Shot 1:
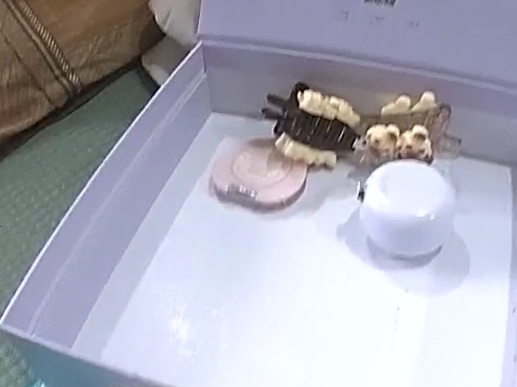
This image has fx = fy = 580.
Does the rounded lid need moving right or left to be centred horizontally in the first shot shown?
left
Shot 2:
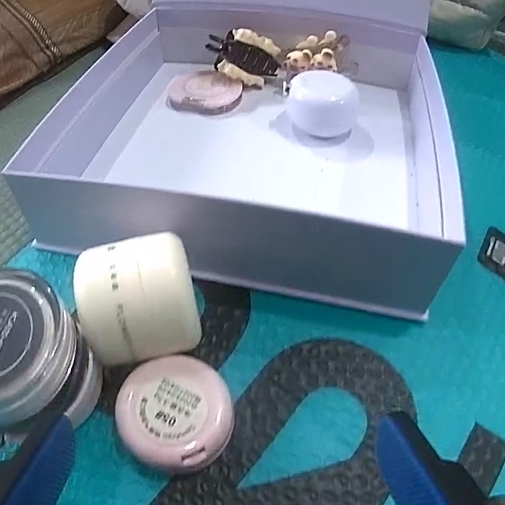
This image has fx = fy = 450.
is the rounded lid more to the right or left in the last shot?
left
